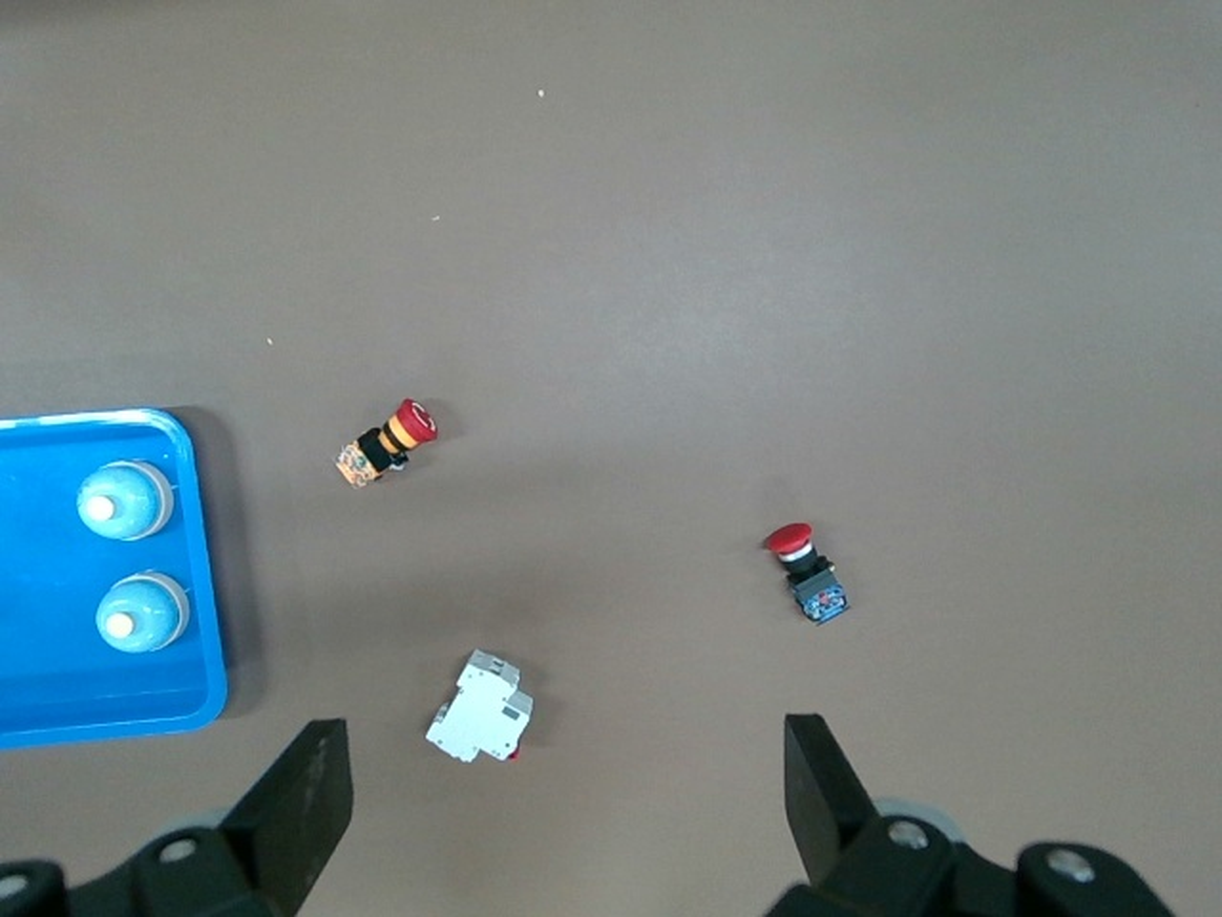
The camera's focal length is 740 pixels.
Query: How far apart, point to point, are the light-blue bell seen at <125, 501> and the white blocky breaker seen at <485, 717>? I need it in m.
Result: 0.327 m
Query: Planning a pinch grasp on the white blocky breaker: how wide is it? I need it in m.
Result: 0.060 m
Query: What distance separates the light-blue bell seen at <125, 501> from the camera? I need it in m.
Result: 0.565 m
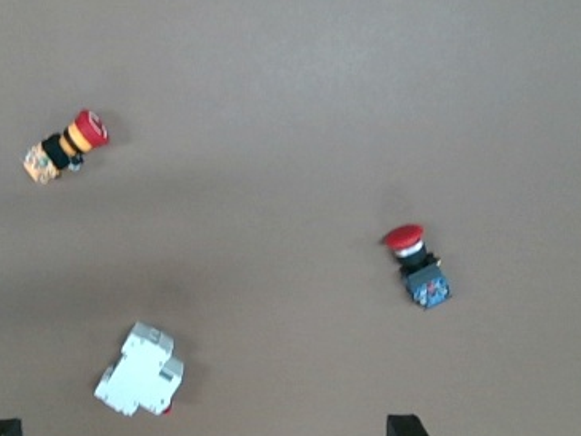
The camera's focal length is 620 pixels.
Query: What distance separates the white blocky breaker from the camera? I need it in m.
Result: 0.596 m
